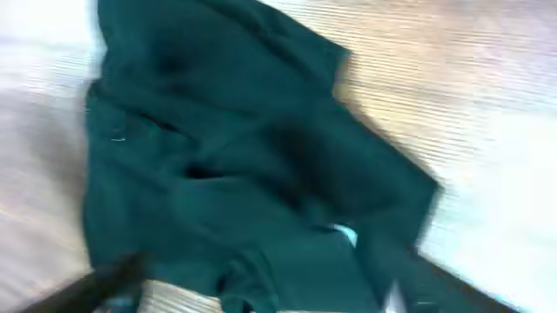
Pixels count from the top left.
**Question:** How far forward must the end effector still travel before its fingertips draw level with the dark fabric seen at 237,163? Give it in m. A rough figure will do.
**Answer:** about 0.11m

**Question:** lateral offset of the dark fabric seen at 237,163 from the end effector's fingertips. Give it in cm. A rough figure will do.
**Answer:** left 3cm

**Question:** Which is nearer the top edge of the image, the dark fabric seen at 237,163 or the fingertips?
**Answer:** the dark fabric seen at 237,163

